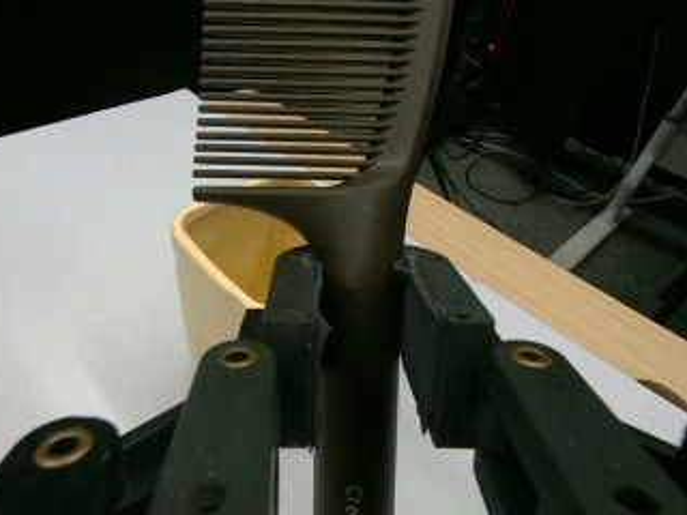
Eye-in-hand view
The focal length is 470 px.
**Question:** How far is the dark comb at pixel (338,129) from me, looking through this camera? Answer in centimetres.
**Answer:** 9.5 cm.

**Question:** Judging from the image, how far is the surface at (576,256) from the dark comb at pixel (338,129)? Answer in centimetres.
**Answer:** 147.8 cm.

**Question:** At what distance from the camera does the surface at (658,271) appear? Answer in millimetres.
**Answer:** 1433 mm.

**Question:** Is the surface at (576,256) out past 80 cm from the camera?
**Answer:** Yes.

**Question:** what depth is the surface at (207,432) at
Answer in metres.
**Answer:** 0.054 m.

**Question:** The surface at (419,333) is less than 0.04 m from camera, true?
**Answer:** No.

